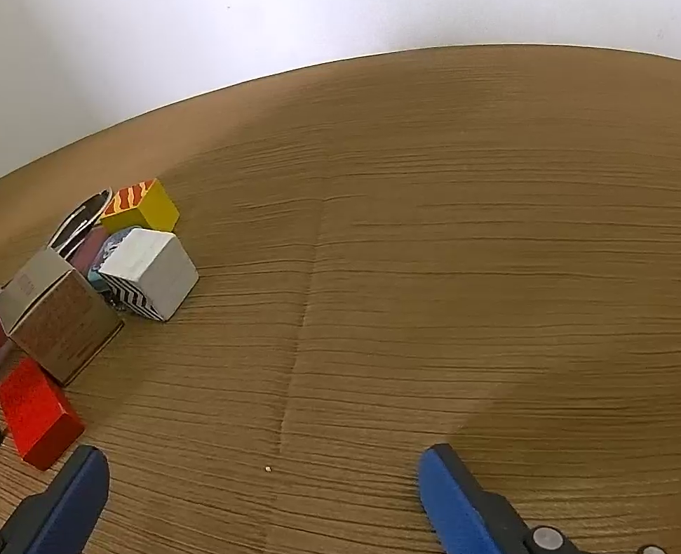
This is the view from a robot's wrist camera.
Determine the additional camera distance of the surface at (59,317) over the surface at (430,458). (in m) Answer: ~0.069 meters
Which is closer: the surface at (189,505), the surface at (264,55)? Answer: The surface at (189,505)
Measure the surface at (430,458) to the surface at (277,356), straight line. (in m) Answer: ~0.088 meters
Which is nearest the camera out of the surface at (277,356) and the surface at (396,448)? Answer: The surface at (396,448)
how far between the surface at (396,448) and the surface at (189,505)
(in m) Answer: ~0.076 meters
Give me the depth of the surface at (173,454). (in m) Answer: ~0.148 meters
